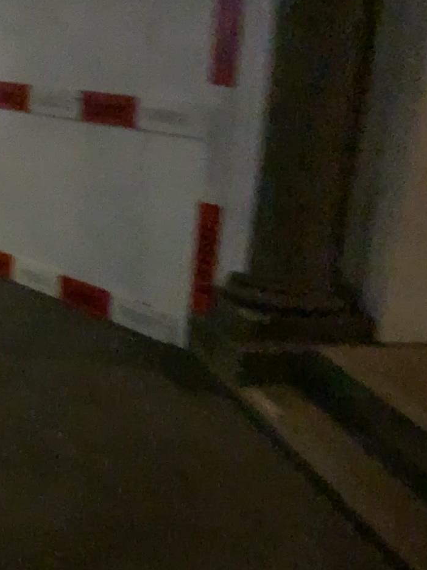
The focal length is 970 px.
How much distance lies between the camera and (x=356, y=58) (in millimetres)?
3899

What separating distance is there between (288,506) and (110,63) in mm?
2602

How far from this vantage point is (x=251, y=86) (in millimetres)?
4083

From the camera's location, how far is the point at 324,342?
4067 millimetres

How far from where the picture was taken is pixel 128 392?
12.8 ft

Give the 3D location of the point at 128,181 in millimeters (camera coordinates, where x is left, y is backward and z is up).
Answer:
(421, -4812, 508)

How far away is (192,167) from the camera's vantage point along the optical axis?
4.49 m

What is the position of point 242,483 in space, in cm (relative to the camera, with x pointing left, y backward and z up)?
(-10, -316, -65)

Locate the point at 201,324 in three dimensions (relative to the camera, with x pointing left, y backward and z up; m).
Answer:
(0.05, -4.28, -0.17)

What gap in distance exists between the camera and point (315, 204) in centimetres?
397

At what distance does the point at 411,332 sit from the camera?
13.6 feet

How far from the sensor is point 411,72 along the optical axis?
3.95m

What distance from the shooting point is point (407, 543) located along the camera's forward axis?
2.82 m
